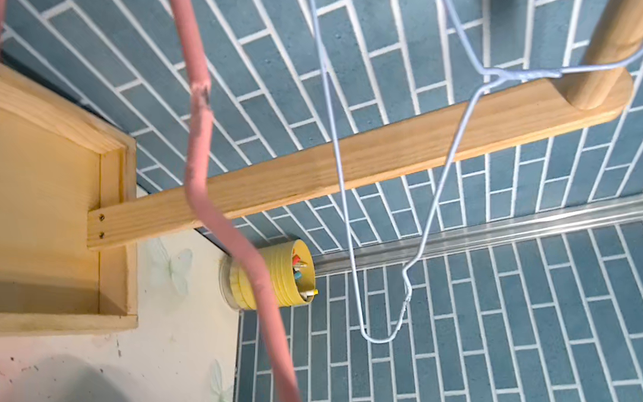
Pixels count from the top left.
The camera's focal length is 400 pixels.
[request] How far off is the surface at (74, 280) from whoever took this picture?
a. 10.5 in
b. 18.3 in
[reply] b
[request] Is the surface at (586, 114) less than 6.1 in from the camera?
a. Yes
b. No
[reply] b
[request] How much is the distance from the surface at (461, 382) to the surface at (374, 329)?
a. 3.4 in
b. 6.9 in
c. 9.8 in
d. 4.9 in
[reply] b
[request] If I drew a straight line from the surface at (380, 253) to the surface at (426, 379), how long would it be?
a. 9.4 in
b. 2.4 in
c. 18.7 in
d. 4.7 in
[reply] a
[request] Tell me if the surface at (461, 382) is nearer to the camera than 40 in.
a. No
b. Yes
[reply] b
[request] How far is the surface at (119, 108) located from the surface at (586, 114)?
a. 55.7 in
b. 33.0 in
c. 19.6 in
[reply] c
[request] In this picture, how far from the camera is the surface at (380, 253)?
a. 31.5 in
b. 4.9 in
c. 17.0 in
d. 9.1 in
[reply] a
